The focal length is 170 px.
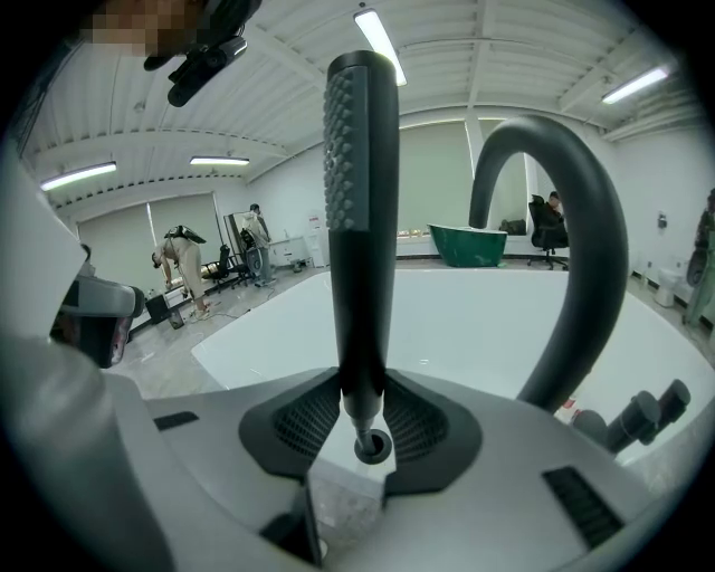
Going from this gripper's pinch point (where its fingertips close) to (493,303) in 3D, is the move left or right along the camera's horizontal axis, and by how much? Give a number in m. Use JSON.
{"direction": "right", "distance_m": 0.626}

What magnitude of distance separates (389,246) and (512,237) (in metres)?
3.79

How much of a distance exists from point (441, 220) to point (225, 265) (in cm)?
513.3

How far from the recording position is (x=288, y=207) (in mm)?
4095

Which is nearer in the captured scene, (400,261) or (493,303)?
(493,303)

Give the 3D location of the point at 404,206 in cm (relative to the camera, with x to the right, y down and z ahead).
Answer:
(92.2, -165.9, 329.1)

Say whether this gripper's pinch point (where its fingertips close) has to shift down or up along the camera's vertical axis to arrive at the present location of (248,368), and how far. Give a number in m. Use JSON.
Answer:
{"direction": "down", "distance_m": 0.180}

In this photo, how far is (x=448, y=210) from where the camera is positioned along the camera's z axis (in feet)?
9.71

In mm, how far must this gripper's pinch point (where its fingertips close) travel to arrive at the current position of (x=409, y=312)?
797

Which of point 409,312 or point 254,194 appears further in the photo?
point 254,194

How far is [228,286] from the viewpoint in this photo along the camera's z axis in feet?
12.49

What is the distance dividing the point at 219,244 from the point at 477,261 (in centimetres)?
613.1

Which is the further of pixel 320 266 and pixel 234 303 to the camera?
pixel 320 266

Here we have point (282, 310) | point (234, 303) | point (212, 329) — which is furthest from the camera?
point (234, 303)

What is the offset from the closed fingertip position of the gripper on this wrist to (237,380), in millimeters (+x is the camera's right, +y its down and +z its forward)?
(-316, 196, 242)

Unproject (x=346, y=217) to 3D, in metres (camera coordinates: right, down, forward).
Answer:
(-0.006, -0.029, 0.069)

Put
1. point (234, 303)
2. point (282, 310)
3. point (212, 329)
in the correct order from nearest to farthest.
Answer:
point (282, 310) → point (212, 329) → point (234, 303)

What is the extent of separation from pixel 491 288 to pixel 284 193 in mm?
4922

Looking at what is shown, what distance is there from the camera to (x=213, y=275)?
3.54 metres

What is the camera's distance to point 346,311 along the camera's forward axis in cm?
7.8

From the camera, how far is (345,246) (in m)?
0.07

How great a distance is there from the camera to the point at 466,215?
9.344 feet

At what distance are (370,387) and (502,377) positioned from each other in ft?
3.22

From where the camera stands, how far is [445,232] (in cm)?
243.9

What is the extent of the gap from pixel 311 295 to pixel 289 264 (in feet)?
12.82

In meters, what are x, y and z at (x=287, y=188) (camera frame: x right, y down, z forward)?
(-1.926, -2.551, 3.881)

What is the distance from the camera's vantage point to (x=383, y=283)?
75 mm
